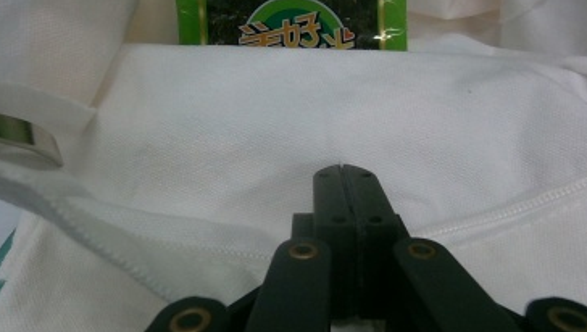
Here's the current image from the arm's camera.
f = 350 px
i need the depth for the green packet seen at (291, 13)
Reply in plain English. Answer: I'd say 6.6 inches.
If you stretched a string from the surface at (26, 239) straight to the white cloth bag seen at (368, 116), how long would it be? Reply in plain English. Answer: About 4.3 inches.
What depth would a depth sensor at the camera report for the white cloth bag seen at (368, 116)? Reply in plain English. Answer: 4.0 inches or so.
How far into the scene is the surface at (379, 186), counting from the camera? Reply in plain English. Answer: It's about 3.5 inches away.
